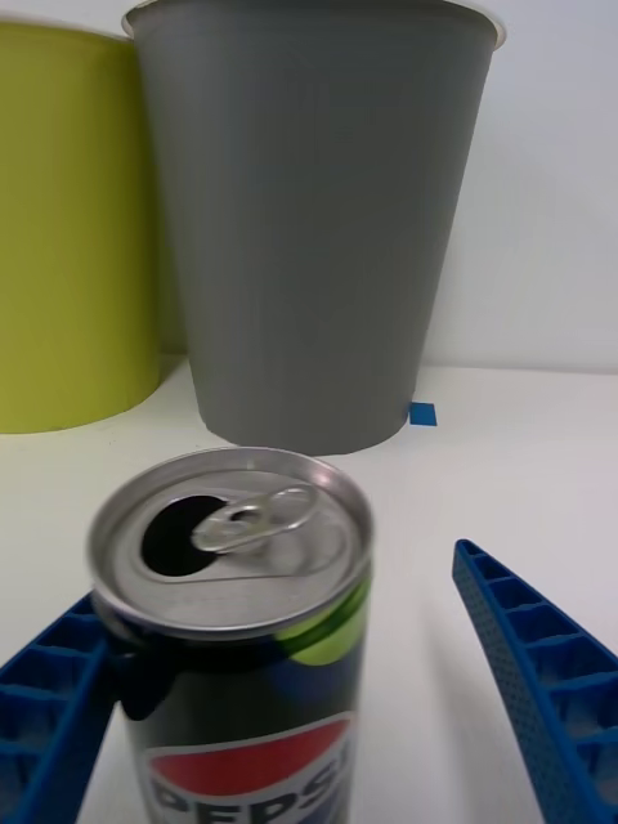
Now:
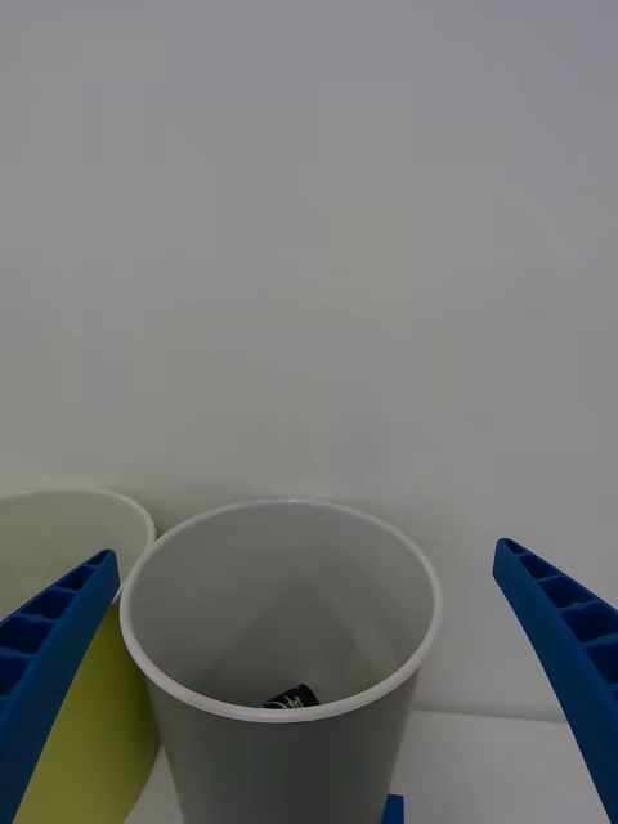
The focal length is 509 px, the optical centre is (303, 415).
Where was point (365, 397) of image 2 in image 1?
out of view
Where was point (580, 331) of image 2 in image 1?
out of view
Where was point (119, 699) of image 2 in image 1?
[119, 225]
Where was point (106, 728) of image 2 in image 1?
[104, 252]
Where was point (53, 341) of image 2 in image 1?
out of view
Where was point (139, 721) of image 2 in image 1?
[142, 296]
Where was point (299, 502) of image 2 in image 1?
hidden
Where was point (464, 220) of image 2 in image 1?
out of view
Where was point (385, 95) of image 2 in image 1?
out of view
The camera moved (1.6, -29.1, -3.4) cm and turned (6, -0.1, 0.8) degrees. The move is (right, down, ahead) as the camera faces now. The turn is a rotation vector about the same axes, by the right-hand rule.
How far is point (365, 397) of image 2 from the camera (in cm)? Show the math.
Match in image 1: out of view, so can't triangulate
Depth by eye ≈ 39.1 cm
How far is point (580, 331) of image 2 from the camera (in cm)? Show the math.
Match in image 1: out of view, so can't triangulate
Depth by eye ≈ 35.4 cm
